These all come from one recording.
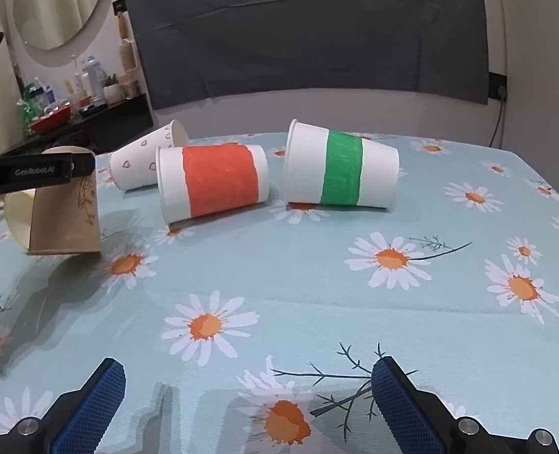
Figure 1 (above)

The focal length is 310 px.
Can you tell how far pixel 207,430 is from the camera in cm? About 11.5 centimeters.
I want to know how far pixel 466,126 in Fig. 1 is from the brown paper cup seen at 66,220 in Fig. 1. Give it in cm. About 106.8 centimeters.
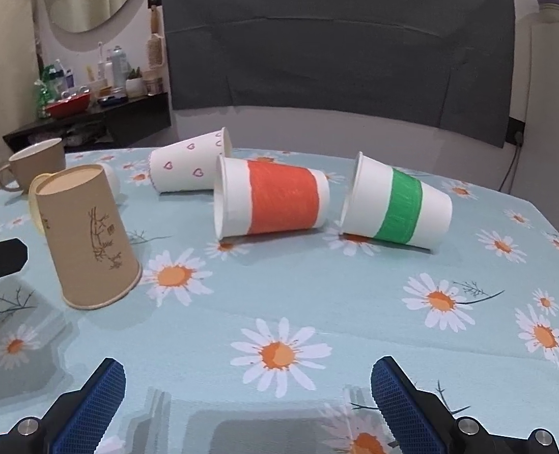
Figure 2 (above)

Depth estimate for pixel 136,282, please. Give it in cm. About 21.1 centimeters.
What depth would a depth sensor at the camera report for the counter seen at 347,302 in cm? About 20.6 centimeters.
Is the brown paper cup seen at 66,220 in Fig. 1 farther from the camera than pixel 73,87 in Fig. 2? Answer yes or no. No.
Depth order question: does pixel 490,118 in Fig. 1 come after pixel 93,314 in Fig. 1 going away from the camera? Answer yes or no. Yes.
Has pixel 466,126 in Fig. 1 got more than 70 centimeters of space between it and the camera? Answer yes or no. Yes.
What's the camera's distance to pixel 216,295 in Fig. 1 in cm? About 19.0 centimeters.
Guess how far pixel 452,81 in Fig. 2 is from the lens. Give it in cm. About 78.5 centimeters.
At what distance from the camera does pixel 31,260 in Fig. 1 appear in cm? About 25.2 centimeters.
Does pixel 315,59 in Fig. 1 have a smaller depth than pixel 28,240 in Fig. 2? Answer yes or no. No.
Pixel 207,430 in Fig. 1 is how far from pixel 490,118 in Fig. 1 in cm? About 111.6 centimeters.
